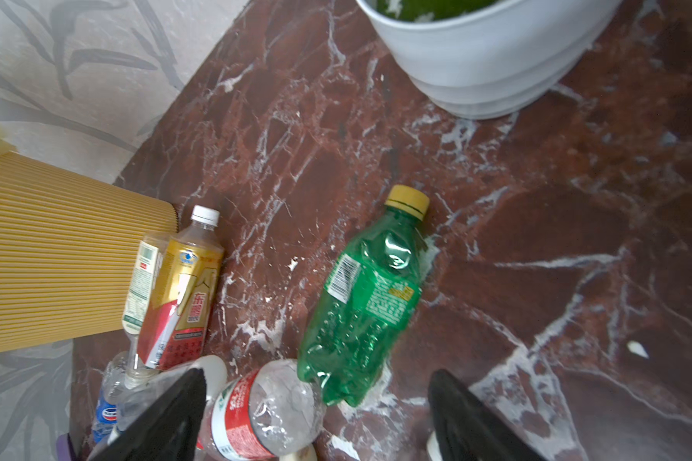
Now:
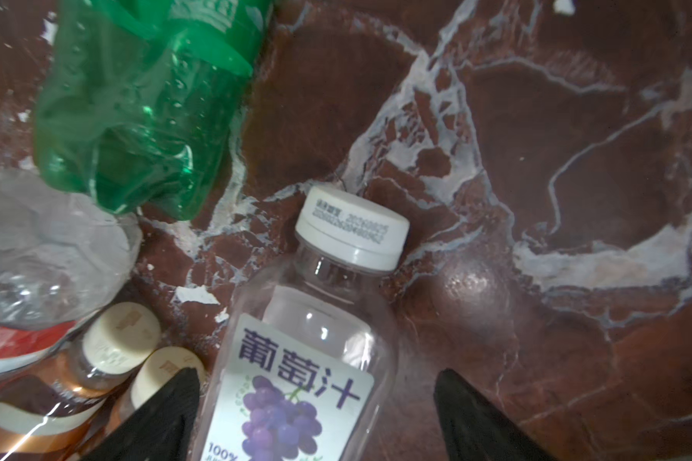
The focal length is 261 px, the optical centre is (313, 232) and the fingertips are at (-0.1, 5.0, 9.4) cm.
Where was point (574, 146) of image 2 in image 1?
out of view
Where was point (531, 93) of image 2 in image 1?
[617, 402]
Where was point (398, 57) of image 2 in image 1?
[504, 343]
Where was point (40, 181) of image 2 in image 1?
[294, 373]
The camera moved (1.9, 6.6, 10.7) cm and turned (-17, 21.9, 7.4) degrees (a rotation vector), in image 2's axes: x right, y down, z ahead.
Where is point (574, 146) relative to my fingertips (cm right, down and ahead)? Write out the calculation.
In image 1: out of view, so can't triangulate
Estimated depth ≈ 10.0 cm
Right of the camera ≈ 10.1 cm
Down from the camera ≈ -3.1 cm
Offset = (right, down, depth) − fingertips = (10.1, -3.1, 10.0) − (-0.1, 5.0, 9.4) = (10.2, -8.1, 0.6) cm
Between the fingers? no
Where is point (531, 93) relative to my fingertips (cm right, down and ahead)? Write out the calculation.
In image 1: (617, 402)
Lens distortion: small, but non-square pixels can throw off triangulation
Estimated depth ≈ 10.1 cm
Right of the camera ≈ 8.5 cm
Down from the camera ≈ -5.1 cm
Offset = (right, down, depth) − fingertips = (8.5, -5.1, 10.1) − (-0.1, 5.0, 9.4) = (8.6, -10.1, 0.7) cm
Between the fingers? no
